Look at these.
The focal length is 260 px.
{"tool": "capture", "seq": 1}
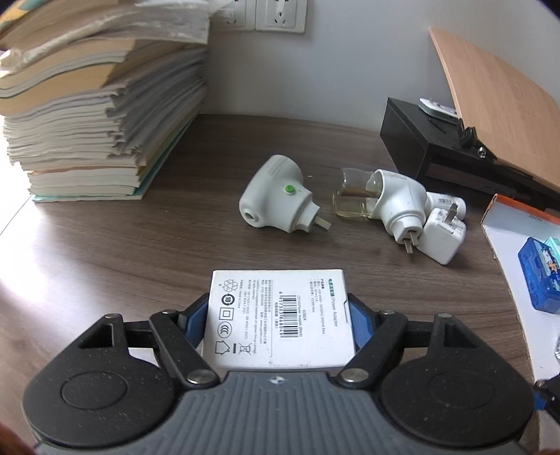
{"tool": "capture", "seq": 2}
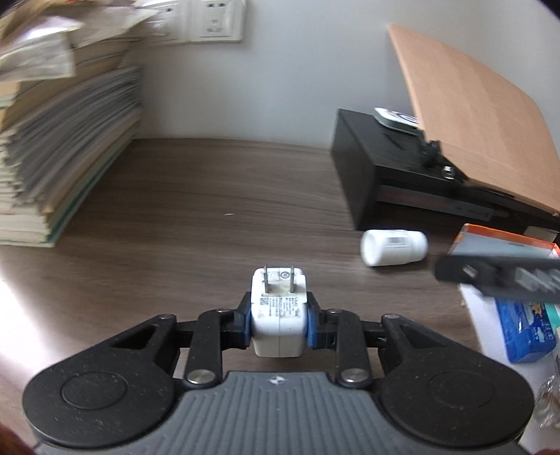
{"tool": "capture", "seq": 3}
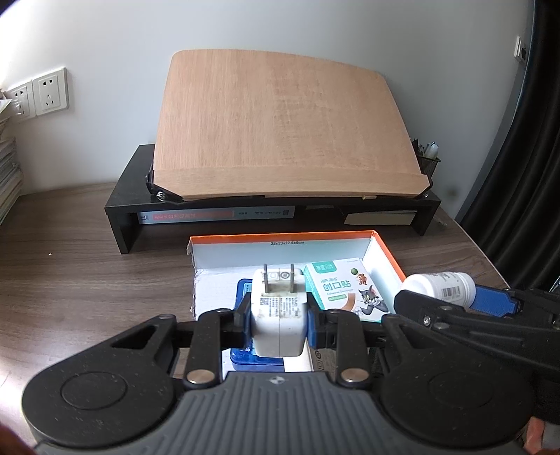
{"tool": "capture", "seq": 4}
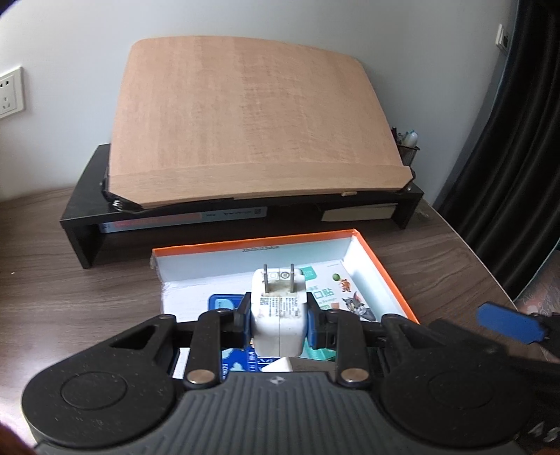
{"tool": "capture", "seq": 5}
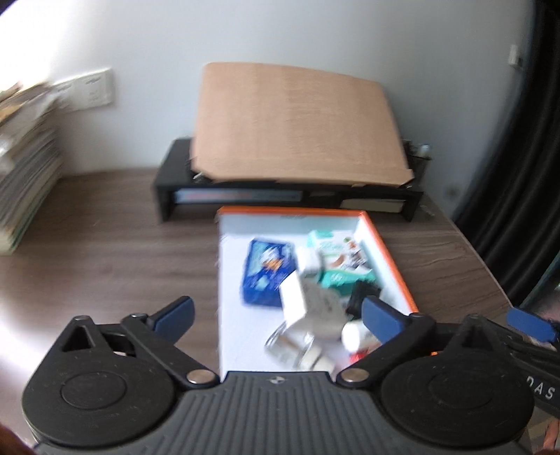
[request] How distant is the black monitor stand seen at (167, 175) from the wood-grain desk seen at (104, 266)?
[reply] Roughly 16.9 cm
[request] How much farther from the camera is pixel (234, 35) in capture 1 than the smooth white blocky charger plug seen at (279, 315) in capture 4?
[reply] 22.8 cm
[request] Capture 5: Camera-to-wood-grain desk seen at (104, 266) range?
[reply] Roughly 31.5 cm
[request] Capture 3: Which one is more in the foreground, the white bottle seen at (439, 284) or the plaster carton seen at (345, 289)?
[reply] The white bottle
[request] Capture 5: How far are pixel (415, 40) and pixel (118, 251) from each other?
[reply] Roughly 73.3 cm
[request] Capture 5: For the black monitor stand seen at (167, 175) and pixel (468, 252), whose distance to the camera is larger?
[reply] Pixel (468, 252)
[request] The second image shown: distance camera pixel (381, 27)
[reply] Roughly 26.9 cm
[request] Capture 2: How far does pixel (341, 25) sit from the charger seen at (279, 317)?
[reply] Roughly 39.1 cm
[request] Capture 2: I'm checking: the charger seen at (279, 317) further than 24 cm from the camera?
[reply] No
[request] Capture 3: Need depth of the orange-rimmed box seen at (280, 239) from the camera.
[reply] Roughly 29.1 cm
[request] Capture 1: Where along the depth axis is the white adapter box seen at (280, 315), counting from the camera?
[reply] Roughly 12.2 cm
